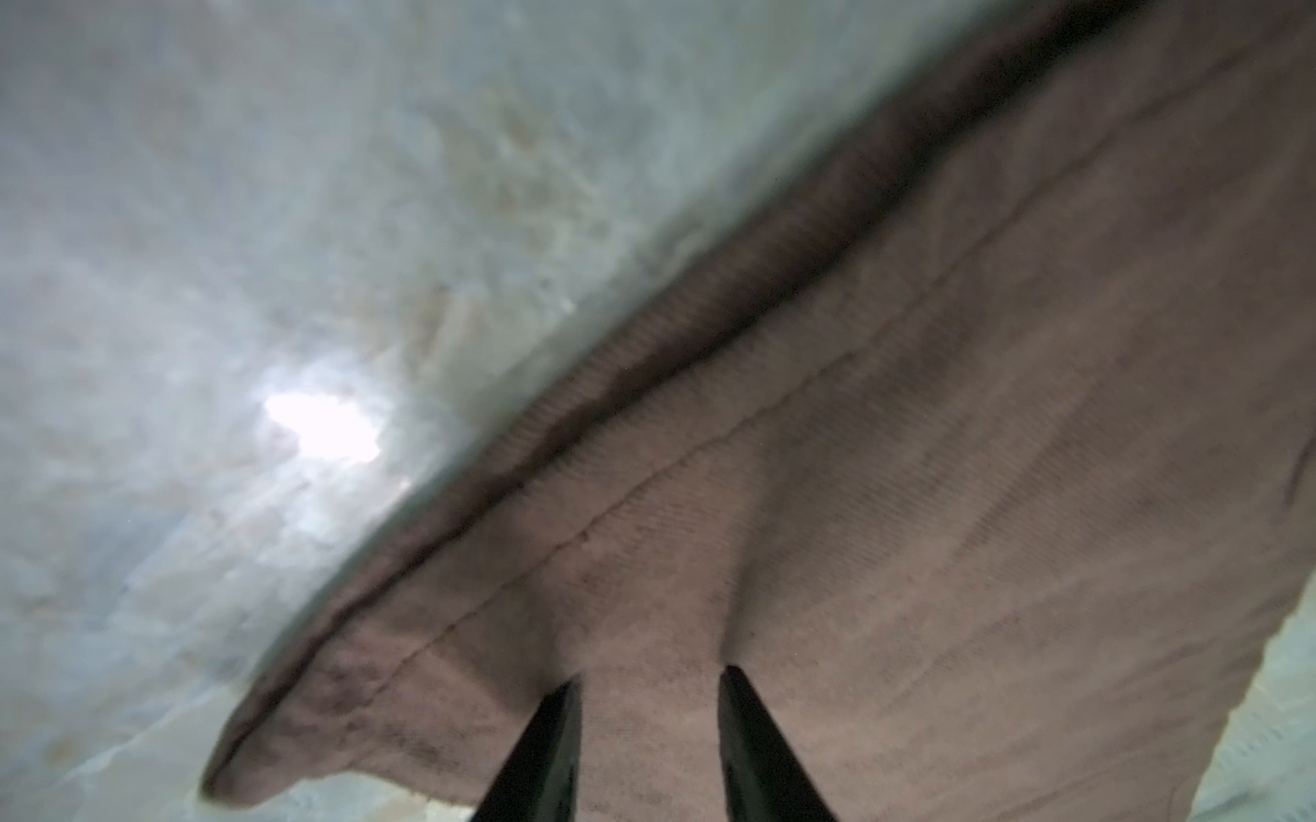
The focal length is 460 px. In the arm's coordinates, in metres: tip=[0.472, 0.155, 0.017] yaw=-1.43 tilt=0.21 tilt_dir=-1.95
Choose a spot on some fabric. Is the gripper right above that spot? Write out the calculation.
Fabric: at (920, 472)
Spot straight below the gripper: (642, 681)
Error right in the picture ≈ 0.050 m
Error up in the picture ≈ 0.044 m
Picture right, in the arm's axes = (cos(yaw), sin(yaw)) = (cos(-1.43), sin(-1.43)) = (0.140, -0.990)
Picture up, in the arm's axes = (-sin(yaw), cos(yaw)) = (0.990, 0.140)
Move = error right × picture right + error up × picture up = 0.050 × (0.140, -0.990) + 0.044 × (0.990, 0.140) = (0.051, -0.043) m
Goal = tip + move = (0.472, 0.155) + (0.051, -0.043) = (0.523, 0.112) m
Distance to move = √(0.051² + (-0.043)²) = 0.067 m
Lined up (within 0.02 m)? 0.067 ≥ 0.02, so no
